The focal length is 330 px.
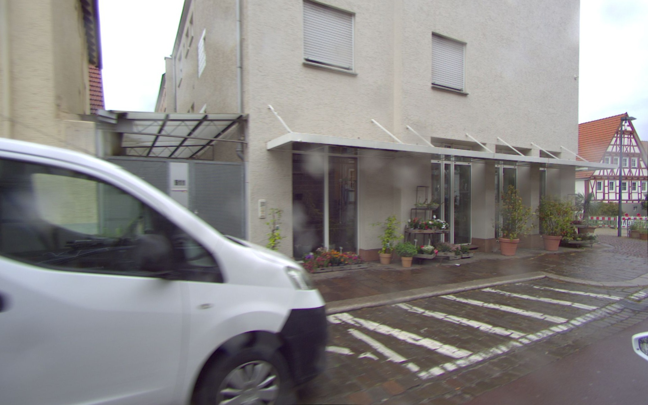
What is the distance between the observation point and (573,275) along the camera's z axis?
678 cm

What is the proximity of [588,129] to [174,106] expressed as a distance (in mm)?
49727

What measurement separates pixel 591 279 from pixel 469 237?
372 centimetres

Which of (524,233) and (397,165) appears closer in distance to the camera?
(397,165)

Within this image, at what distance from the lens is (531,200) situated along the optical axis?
10930 millimetres

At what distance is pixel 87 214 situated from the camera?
176 centimetres

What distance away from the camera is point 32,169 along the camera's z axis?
1.63m

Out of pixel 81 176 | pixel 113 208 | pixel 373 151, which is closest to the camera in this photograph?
pixel 81 176

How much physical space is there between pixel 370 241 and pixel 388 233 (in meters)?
0.59

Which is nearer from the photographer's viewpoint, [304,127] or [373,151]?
[304,127]

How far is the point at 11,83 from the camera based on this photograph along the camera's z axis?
4719 millimetres

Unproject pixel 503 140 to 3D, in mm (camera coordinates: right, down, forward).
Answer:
(5174, -1813, 9700)

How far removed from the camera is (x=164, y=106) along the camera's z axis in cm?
573

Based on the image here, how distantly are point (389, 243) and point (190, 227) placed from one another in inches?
255

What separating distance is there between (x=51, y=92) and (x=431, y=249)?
763 centimetres

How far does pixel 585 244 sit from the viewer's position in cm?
1111

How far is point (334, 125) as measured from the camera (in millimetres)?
7374

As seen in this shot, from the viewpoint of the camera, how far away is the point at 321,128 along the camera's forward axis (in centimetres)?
718

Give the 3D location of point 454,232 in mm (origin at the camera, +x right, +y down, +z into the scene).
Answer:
(3886, 791, 10080)

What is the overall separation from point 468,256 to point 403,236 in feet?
5.97

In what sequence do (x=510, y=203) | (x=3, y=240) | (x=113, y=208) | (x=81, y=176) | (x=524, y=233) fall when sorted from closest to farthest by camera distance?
1. (x=81, y=176)
2. (x=113, y=208)
3. (x=3, y=240)
4. (x=510, y=203)
5. (x=524, y=233)

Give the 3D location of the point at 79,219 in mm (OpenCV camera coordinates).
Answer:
(-1289, 72, 1737)

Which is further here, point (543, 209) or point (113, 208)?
point (543, 209)
